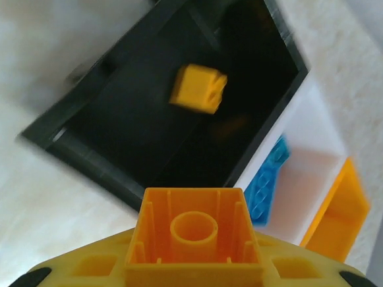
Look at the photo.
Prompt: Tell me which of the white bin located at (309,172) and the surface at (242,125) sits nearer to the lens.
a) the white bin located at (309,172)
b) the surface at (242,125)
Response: b

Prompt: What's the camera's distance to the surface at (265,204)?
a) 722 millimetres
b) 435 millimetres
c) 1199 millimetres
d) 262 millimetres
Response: d

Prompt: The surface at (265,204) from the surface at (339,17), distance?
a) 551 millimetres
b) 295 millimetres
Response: b

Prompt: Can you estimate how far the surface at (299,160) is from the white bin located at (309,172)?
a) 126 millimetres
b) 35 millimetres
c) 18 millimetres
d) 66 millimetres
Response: c

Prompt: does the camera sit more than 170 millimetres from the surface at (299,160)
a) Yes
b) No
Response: a

